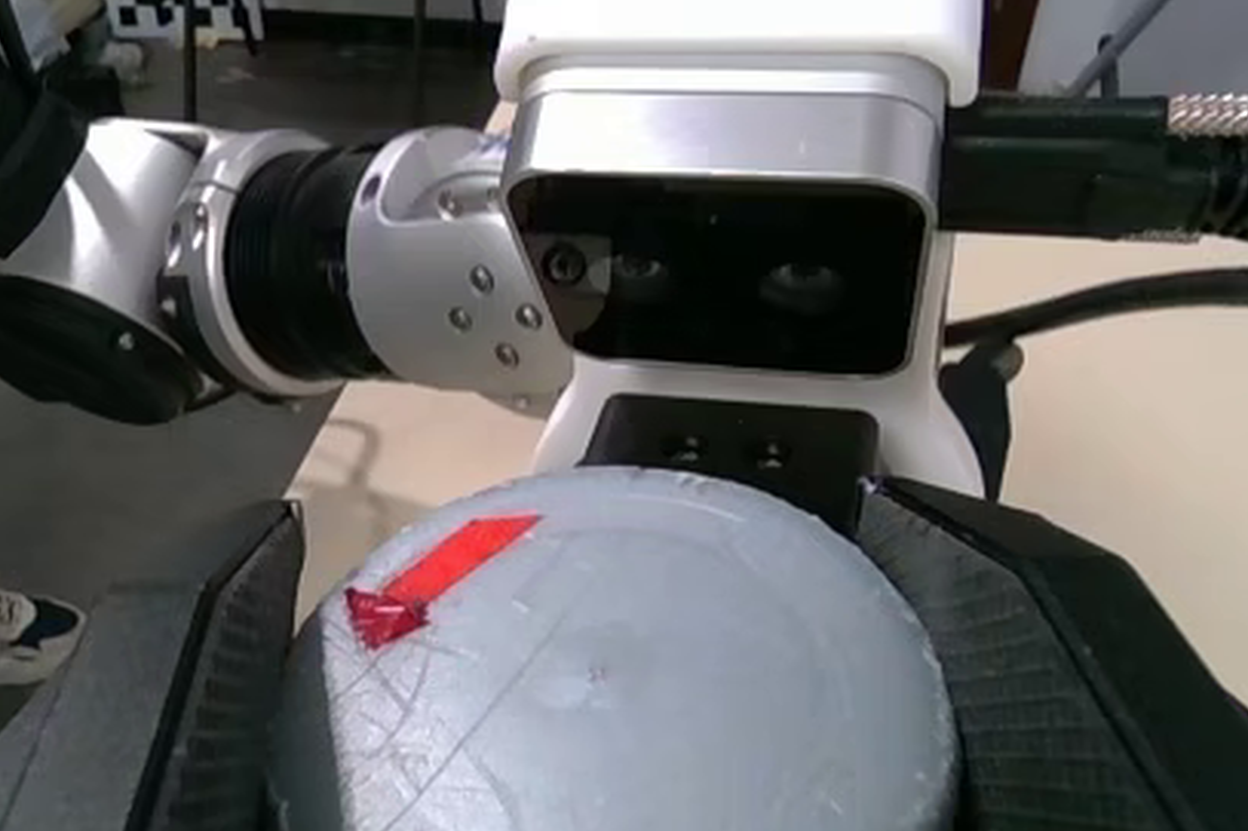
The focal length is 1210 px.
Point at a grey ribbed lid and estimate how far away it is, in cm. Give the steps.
Location: (605, 728)
Edges: (273, 771), (947, 801)
Span in the image = √((947 − 273)² + (801 − 771)²) = 675 px
Actual span ≈ 4.2 cm
Depth = focal length × actual span ÷ span in the image = 1210 × 4.2 ÷ 675 = 7.5 cm
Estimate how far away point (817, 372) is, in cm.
13.9
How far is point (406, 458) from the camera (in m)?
0.43
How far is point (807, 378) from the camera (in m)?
0.14
